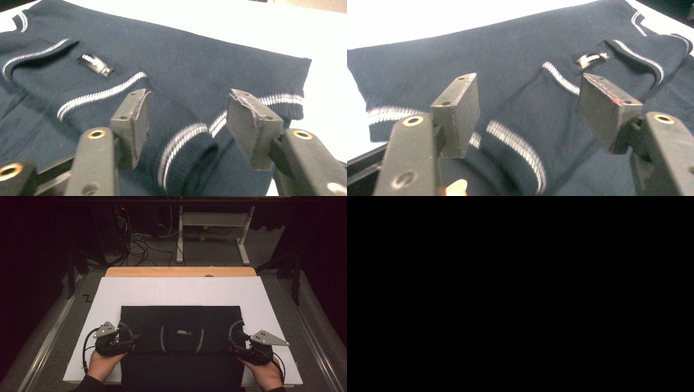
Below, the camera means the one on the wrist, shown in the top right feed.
<question>I'd like the distance from the camera to the striped cuff at (510, 141).</question>
<answer>161 millimeters</answer>
<question>Length of the straight line joining the striped cuff at (510, 141) and the point at (590, 176)?</question>
<answer>77 millimeters</answer>
<question>How far away from the viewer does the point at (642, 84) sit?</question>
<answer>244 millimeters</answer>
<question>How far does the camera sit from the point at (541, 139)?</question>
<answer>169 millimeters</answer>
<question>How far does the camera sit from the point at (590, 176)?</question>
<answer>156 millimeters</answer>
<question>Between the point at (597, 114) and the point at (530, 181), which is at greater depth?</question>
<answer>The point at (530, 181)</answer>
